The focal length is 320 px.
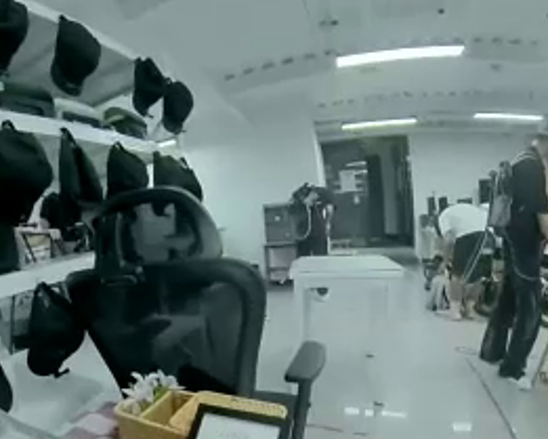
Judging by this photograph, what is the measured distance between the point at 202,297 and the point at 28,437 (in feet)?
1.703

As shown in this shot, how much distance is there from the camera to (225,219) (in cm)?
503.0

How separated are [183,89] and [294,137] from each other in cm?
358.3

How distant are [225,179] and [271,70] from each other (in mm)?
1689

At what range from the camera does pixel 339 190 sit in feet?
17.985

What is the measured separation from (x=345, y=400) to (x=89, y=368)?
1.599 meters

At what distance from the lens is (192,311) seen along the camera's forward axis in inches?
22.87

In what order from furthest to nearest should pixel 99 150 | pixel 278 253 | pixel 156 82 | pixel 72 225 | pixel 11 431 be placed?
pixel 278 253 → pixel 156 82 → pixel 99 150 → pixel 72 225 → pixel 11 431

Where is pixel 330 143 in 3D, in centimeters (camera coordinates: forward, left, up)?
(548.5, -88.8, 115.5)

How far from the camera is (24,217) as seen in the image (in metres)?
0.621

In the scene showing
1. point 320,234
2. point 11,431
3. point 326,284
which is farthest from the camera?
point 320,234

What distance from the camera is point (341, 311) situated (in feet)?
12.081

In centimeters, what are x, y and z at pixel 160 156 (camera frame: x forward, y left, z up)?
(129.0, 43.2, 27.2)

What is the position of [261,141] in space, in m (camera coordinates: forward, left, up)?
(4.996, 0.147, 1.115)

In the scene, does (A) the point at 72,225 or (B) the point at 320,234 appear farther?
(B) the point at 320,234

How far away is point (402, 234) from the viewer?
5.479m

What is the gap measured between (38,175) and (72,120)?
2.185 feet

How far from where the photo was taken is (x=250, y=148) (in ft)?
16.443

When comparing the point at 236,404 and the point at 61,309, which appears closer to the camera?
the point at 236,404

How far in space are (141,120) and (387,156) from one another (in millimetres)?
4577

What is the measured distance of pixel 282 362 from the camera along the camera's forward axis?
2468mm

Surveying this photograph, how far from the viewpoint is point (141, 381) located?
1.743 feet
